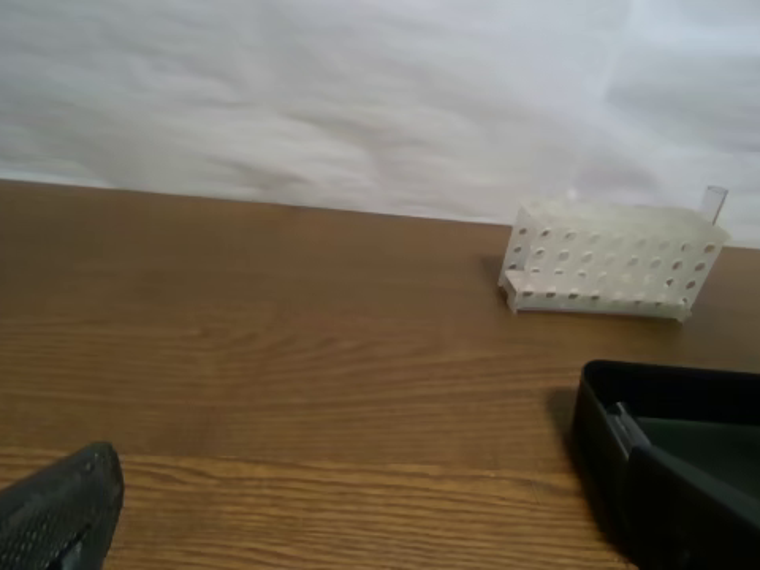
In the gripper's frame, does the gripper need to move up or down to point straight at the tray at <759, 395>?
Down
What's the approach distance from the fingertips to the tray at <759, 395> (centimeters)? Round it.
22 centimeters
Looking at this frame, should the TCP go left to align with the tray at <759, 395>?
No
